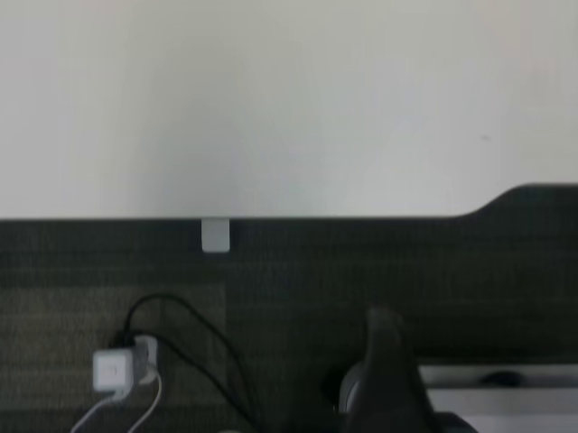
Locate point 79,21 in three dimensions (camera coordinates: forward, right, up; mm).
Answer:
(447, -173, 162)

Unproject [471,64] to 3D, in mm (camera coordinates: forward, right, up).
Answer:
(450, 143, 128)

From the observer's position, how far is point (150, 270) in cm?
123.9

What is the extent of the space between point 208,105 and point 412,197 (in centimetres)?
17.9

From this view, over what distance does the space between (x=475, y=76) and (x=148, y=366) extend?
3.286 feet

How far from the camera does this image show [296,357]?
1230 millimetres

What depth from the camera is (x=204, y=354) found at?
1.226m

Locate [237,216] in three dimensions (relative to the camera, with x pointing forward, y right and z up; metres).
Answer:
(0.437, -0.045, 0.005)

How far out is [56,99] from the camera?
0.442 metres

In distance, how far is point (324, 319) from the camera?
4.059 feet

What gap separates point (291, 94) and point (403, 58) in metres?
0.095

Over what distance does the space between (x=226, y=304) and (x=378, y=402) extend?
1169mm

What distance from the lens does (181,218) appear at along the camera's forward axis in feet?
1.448

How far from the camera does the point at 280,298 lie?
123.9 cm

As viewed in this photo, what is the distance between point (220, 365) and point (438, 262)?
1.766 feet

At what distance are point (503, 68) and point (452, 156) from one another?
0.084m

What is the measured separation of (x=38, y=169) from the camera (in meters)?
0.437

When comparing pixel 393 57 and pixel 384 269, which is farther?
pixel 384 269

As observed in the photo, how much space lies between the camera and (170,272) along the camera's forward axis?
1.239 metres

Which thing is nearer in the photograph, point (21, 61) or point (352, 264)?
point (21, 61)

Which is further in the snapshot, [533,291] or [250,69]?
[533,291]
